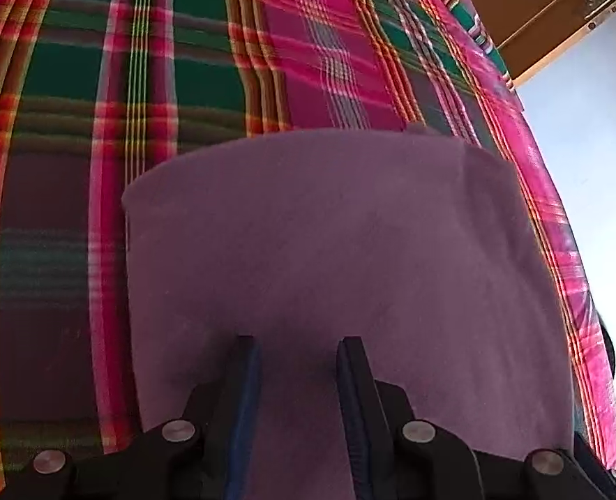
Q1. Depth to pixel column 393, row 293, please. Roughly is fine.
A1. ~156 mm.

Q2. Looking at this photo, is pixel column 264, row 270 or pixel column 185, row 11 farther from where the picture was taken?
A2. Pixel column 185, row 11.

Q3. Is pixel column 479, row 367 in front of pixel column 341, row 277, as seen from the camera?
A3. No.

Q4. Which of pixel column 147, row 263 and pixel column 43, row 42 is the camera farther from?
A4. Pixel column 43, row 42.

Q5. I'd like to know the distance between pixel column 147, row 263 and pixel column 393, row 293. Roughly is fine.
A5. ~88 mm.

